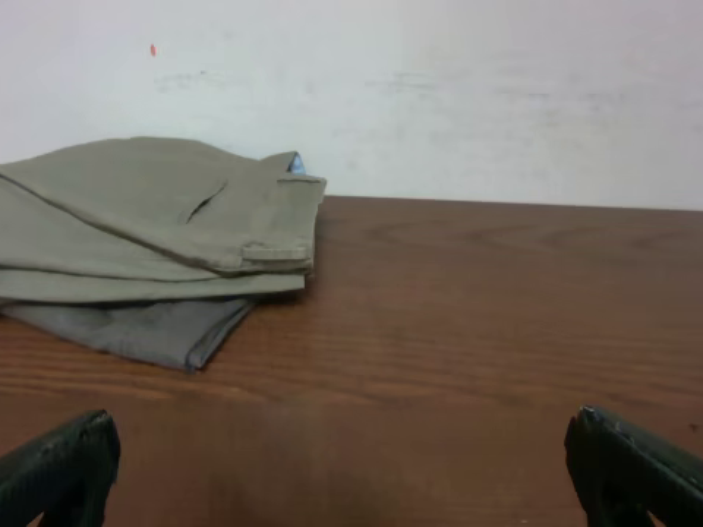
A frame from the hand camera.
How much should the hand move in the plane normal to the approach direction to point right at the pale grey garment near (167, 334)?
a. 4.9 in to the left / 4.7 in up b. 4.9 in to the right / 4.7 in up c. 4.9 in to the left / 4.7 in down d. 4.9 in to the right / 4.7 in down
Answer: c
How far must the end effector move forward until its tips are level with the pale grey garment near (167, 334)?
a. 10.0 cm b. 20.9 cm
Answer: b
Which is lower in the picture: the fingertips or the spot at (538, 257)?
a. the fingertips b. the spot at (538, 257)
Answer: a
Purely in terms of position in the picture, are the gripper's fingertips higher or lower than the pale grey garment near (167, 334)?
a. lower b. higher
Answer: a
